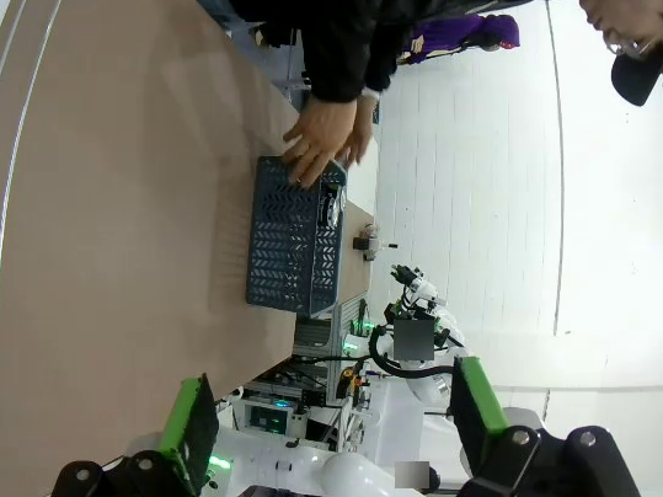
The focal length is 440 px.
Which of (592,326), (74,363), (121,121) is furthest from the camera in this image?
(592,326)

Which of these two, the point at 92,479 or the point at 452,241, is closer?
the point at 92,479

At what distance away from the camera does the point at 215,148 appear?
25.61 inches

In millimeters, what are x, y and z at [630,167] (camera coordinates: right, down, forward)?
(3163, -859, 3922)

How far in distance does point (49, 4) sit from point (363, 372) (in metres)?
2.918

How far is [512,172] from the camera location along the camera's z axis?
4302mm

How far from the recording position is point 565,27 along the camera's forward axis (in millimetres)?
4284

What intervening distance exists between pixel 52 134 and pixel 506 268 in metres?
4.374

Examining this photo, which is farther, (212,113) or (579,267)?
(579,267)

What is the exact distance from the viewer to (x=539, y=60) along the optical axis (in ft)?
14.261

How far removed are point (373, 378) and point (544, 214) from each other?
253.8 centimetres

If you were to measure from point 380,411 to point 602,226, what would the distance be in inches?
118.11

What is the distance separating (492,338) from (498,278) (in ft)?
1.980

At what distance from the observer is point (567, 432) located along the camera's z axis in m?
3.794

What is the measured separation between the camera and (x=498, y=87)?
14.576ft

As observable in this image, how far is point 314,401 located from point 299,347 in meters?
0.370

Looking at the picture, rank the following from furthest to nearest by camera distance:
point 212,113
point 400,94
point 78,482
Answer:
point 400,94, point 212,113, point 78,482

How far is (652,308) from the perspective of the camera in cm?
369.3

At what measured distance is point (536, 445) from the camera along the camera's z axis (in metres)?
0.097

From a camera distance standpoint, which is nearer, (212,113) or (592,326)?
(212,113)

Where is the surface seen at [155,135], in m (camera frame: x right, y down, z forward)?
(-0.210, -0.136, 0.494)

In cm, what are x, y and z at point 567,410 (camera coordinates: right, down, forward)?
(237.7, 161.1, 383.1)

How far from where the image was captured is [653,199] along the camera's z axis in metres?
3.799
